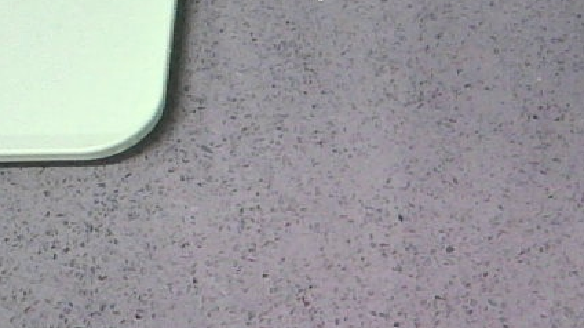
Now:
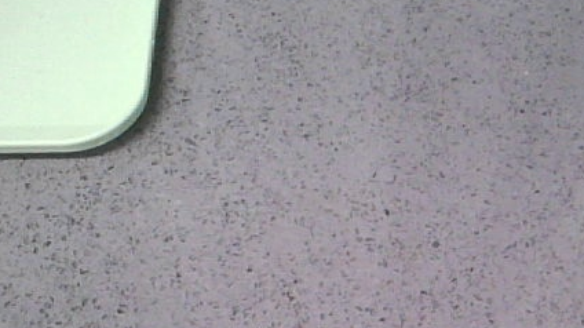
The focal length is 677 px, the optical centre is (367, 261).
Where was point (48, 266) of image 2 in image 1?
[67, 272]
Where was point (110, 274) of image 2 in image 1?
[128, 280]
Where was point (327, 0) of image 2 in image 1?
[340, 8]
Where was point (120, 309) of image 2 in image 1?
[138, 314]
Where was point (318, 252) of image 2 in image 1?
[333, 258]
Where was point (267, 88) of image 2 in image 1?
[282, 96]
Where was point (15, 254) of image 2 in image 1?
[35, 260]
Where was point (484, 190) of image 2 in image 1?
[497, 196]
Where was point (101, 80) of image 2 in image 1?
[118, 89]
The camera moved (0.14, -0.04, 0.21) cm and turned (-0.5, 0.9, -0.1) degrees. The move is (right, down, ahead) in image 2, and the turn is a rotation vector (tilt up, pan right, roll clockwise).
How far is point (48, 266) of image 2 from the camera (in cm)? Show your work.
Same point in image 1: (67, 272)
Lens distortion: small
Corrected for the turn = (67, 272) rotated by (0.5, -0.9, 0.1) degrees = (54, 266)
Parallax in x = 54 - 48 = 6 px, too small to triangulate
Depth: about 29.3 cm
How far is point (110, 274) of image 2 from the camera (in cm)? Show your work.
Same point in image 1: (128, 280)
Lens distortion: small
Corrected for the turn = (128, 280) rotated by (0.5, -0.9, 0.1) degrees = (116, 274)
Parallax in x = 116 - 110 = 6 px, too small to triangulate
Depth: about 29.2 cm
